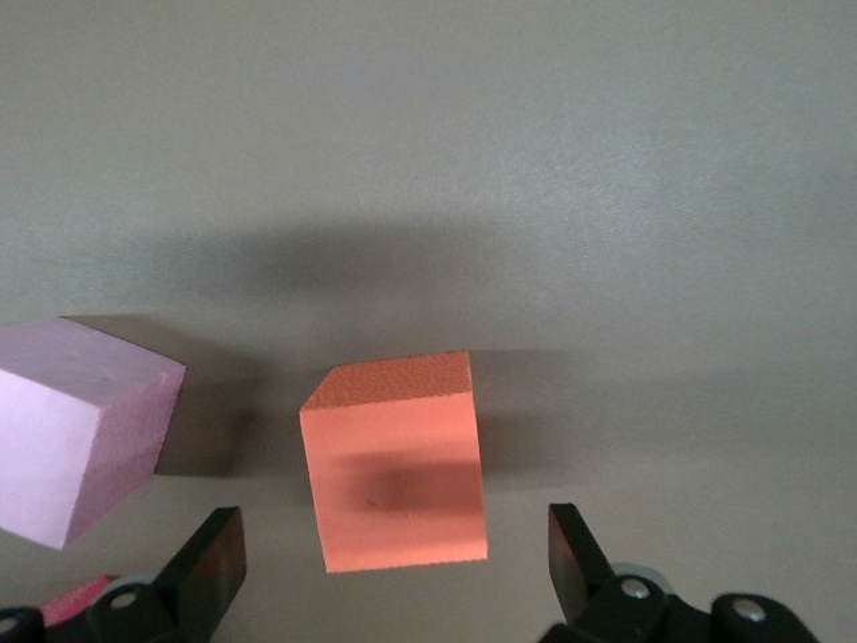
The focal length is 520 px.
Q1. If you cut out the purple block seen at <87, 398> and the orange block seen at <388, 427> and pasted them in a row keeping their left-to-right order, which would be leftmost, the purple block seen at <87, 398> or the orange block seen at <388, 427>?
A1. The purple block.

Q2. Consider two statements: the purple block seen at <87, 398> is to the right of the orange block seen at <388, 427>, and the purple block seen at <87, 398> is to the left of the orange block seen at <388, 427>. Which statement holds, the second claim or the first claim?
A2. The second claim.

